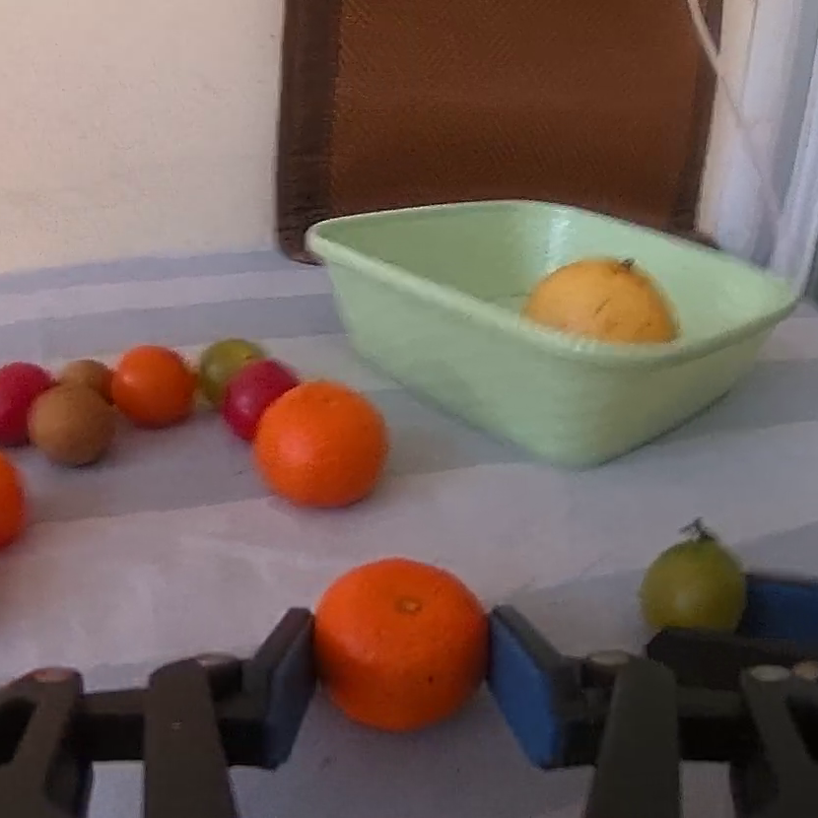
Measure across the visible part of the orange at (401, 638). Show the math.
True size ≈ 3.5 cm
Edge pixels: (401, 558), (401, 731)
Size in the image = 731 - 558 = 173 px
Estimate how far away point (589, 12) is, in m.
0.479
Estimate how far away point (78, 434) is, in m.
0.225
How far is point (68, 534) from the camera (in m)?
0.204
